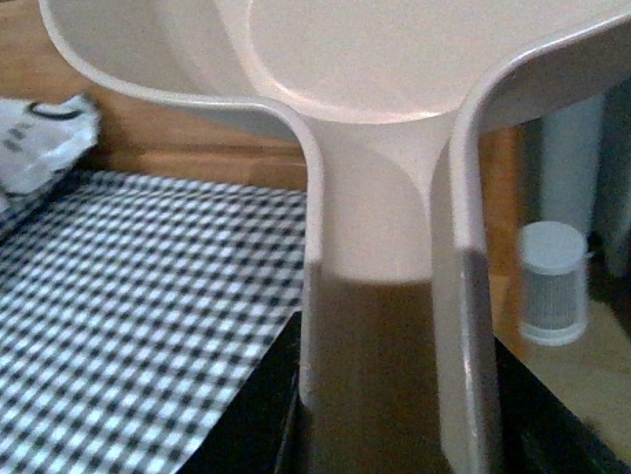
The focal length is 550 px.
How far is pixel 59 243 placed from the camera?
66.6cm

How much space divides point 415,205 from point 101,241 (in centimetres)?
61.1

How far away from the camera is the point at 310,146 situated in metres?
0.098

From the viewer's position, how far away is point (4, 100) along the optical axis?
81.7 cm

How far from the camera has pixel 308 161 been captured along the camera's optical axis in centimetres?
9.8

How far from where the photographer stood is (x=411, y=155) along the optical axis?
12.0 cm

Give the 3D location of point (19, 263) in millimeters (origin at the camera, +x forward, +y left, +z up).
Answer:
(653, 347, -30)

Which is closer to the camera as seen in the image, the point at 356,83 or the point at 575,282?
the point at 356,83

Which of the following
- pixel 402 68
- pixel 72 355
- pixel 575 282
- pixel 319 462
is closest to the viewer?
pixel 319 462

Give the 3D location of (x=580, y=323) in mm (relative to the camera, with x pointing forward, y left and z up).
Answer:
(846, -415, -135)

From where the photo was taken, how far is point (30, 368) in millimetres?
536

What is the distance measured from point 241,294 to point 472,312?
48.0cm

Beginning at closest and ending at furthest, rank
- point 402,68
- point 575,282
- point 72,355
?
point 402,68
point 72,355
point 575,282

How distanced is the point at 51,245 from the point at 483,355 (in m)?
0.682

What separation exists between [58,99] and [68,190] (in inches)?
6.07

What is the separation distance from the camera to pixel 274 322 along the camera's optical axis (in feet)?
1.672

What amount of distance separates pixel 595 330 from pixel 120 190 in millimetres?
738

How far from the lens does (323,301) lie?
3.40 inches

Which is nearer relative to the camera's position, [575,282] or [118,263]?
[118,263]

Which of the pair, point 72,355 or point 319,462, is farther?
point 72,355

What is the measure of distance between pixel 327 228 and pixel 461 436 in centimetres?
3.8

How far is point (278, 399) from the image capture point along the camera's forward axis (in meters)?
0.078

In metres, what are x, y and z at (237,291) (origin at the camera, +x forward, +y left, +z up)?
(0.550, 0.077, -0.054)
